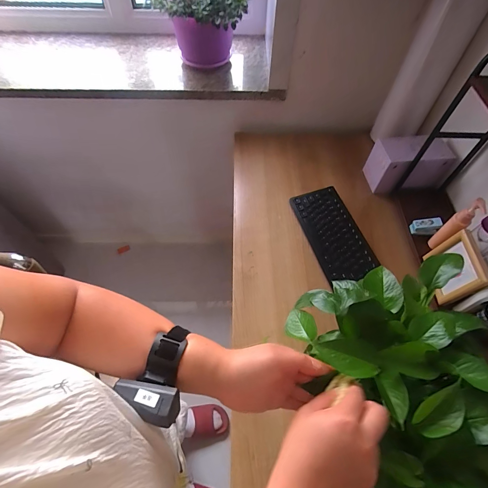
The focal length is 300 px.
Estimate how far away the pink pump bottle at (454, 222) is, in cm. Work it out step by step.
Endpoints: (427, 243), (485, 204)
Actual size ≈ 15.8 cm
Size in pixels = sqrt((485 - 427)^2 + (243 - 204)^2) = 70 px
Distance = focal length * actual size / size in pixels = 300 * 15.8 / 70 = 67.7 cm
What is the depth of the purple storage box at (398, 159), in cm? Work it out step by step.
Endpoints: (362, 170), (456, 156)
Actual size ≈ 26.2 cm
Size in pixels = sqrt((456 - 362)^2 + (170 - 156)^2) = 95 px
Distance = focal length * actual size / size in pixels = 300 * 26.2 / 95 = 82.7 cm
